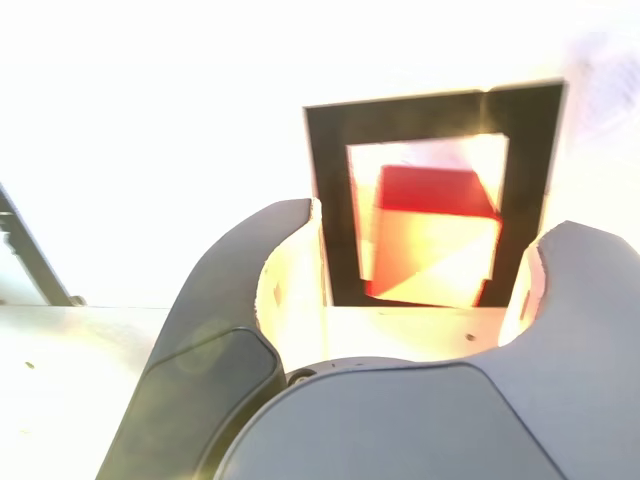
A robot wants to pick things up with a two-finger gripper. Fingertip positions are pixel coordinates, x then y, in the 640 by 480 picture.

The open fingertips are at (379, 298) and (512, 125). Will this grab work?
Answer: Yes

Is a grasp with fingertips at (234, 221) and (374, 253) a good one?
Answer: No

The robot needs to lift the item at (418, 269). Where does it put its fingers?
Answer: [[346, 214], [503, 226]]

